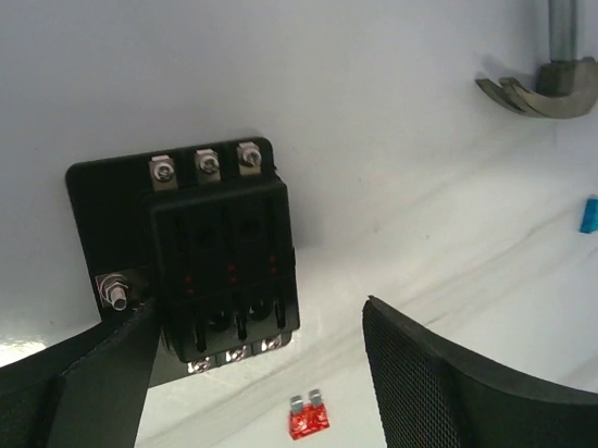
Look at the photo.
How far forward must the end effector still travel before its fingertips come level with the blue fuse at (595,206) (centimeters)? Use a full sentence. The along-axis distance from the fingertips to the blue fuse at (595,206) works out to 8.3 centimeters.
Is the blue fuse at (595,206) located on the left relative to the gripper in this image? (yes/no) no
